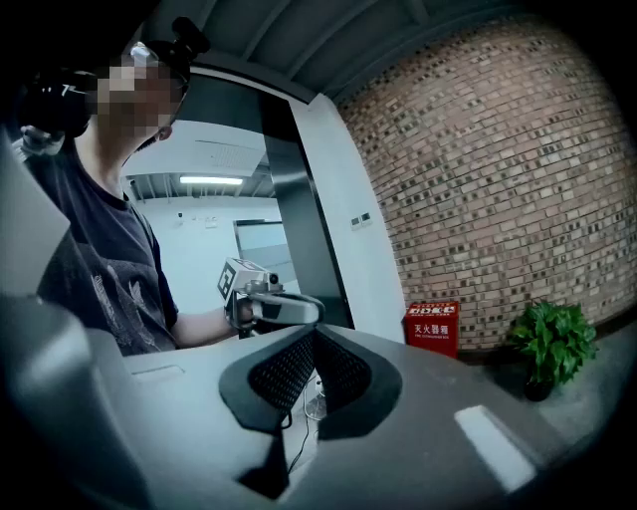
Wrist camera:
The photo places the surface at <201, 230> at a depth of 274.3 centimeters.
Of the surface at <203, 250> and the surface at <344, 207>, the lower depth value goes to the surface at <344, 207>.
From the viewpoint of this photo, the surface at <302, 165> is 96.9 centimeters away.
The depth of the surface at <364, 210> is 107.3 centimeters.
Between the surface at <296, 226> and the surface at <242, 153>, the one that lies farther from the camera is the surface at <242, 153>.
